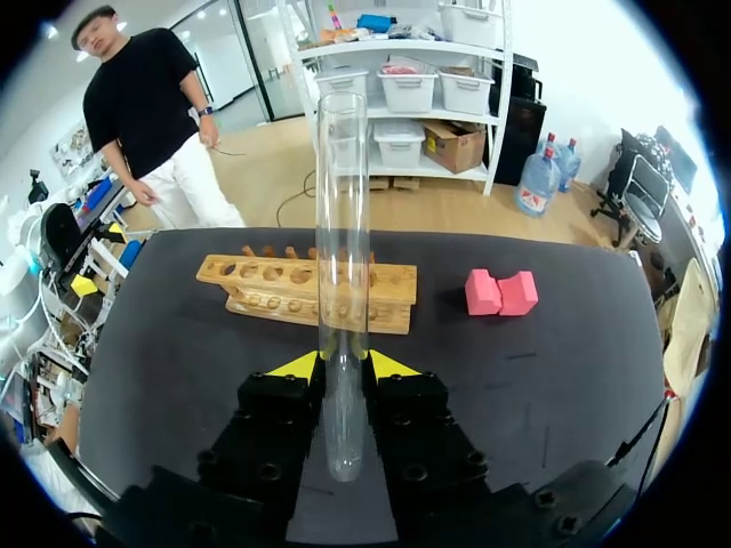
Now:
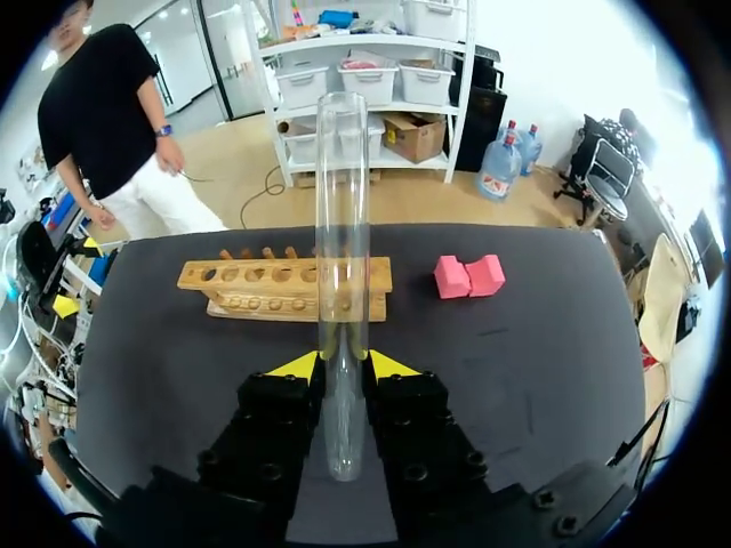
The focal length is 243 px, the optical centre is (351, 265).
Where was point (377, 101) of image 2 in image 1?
[416, 107]
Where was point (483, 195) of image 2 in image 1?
[521, 210]
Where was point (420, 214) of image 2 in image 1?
[457, 225]
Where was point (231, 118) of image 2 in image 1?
[272, 118]
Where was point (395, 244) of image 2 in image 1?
[428, 254]
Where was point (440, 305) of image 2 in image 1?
[468, 321]
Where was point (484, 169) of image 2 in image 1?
[523, 183]
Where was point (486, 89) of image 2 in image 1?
[525, 100]
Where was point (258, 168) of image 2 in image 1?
[297, 169]
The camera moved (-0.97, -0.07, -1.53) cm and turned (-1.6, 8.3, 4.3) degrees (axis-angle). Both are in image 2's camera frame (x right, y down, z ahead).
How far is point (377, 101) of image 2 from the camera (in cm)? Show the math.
Match in image 1: (416, 107)
Lens distortion: too large to triangulate
Estimated depth ≈ 107.6 cm
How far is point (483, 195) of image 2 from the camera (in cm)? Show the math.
Match in image 1: (521, 210)
Lens distortion: too large to triangulate
Estimated depth ≈ 148.9 cm
